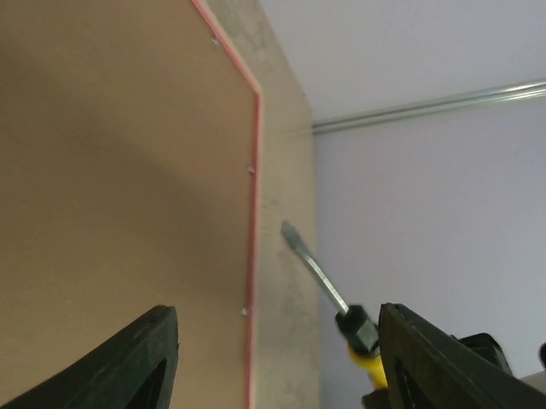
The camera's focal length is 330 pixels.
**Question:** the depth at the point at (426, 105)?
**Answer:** 0.819 metres

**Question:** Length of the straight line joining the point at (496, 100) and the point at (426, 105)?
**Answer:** 0.151 metres

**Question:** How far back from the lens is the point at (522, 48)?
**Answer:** 0.649 metres

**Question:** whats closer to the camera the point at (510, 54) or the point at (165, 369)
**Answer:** the point at (165, 369)

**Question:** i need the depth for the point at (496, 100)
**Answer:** 0.771 metres

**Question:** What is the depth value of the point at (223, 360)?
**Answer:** 0.333 metres

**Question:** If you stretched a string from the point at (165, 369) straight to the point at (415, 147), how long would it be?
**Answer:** 0.841 metres

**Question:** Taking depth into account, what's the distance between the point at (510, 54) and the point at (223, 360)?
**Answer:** 0.776 metres

